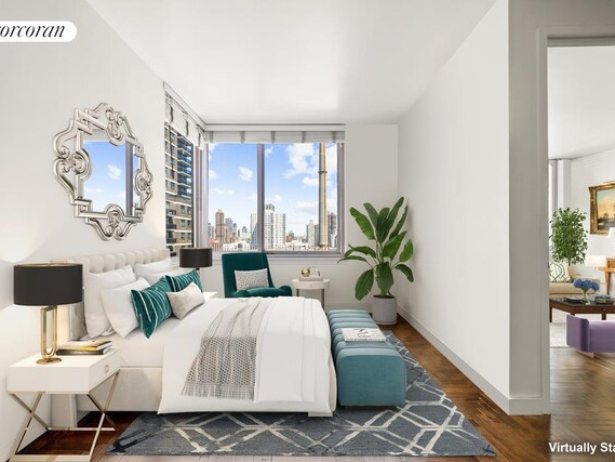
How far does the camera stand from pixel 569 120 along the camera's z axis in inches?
220

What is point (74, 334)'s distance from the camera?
2662 mm

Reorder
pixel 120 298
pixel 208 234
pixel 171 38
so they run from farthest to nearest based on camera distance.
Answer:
1. pixel 208 234
2. pixel 171 38
3. pixel 120 298

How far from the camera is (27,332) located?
2354mm

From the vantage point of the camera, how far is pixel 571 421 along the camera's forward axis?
2.62 metres

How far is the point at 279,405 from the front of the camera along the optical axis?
2.61 metres

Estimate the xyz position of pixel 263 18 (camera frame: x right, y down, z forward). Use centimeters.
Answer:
(-35, -167, 315)

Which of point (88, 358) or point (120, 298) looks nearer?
point (88, 358)

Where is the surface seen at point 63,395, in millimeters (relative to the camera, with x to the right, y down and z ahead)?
(-1534, 1031, 2507)

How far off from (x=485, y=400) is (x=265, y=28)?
3.37 m

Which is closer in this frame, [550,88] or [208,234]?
[550,88]

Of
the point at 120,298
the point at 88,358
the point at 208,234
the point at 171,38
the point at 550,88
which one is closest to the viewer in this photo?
the point at 88,358

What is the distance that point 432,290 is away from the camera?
4.49 metres

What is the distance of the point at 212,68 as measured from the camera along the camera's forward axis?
4.07 metres

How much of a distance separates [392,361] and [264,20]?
2.76m

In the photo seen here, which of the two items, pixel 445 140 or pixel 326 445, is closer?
pixel 326 445

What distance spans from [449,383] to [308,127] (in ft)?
13.8

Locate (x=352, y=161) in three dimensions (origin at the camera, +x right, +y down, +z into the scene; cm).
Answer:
(70, -106, 617)

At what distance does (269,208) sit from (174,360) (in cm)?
399

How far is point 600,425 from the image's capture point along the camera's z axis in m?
2.56

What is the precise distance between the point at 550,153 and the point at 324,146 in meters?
4.48

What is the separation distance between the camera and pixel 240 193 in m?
6.40

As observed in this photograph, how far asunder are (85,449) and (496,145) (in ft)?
10.9
